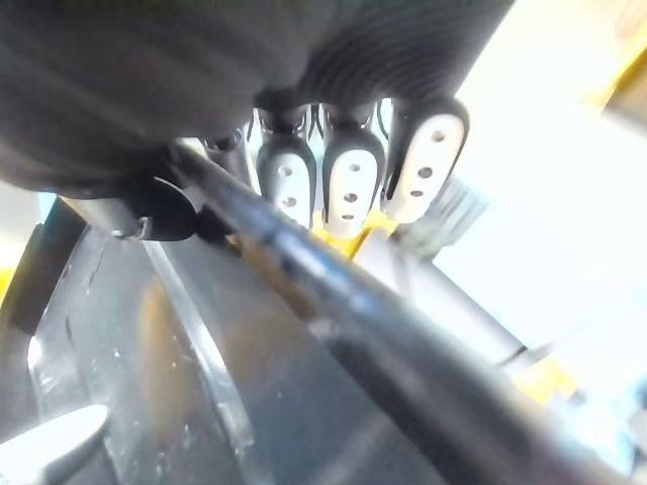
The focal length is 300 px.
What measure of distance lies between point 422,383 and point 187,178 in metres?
0.069

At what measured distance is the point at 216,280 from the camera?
8.1 cm

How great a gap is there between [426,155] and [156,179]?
59mm

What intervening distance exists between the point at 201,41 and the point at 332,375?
0.056m

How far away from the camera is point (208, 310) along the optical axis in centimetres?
8.5

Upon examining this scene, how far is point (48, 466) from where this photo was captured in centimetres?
10.7

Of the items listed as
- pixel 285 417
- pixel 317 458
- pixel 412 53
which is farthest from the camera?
pixel 317 458

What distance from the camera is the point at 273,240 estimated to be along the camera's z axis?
6.3cm

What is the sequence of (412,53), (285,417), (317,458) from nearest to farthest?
(412,53), (285,417), (317,458)

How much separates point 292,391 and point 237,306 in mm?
24

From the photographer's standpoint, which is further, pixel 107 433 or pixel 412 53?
pixel 107 433

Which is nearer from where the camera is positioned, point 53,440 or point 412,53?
point 412,53

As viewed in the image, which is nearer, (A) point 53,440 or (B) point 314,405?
(B) point 314,405

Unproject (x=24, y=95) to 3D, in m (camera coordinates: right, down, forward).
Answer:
(-0.035, -0.019, 0.036)

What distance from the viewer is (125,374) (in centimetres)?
14.3

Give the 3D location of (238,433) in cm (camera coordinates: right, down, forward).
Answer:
(-2.9, 6.8, 11.6)

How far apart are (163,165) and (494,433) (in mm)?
95

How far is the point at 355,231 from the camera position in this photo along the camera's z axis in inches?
3.98

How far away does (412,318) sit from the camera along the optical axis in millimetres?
50

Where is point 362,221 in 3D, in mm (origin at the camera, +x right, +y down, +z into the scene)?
(16, -11, 100)

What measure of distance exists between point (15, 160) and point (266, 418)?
67 millimetres

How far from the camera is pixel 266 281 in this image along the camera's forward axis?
6.7 centimetres

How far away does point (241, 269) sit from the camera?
0.238 feet
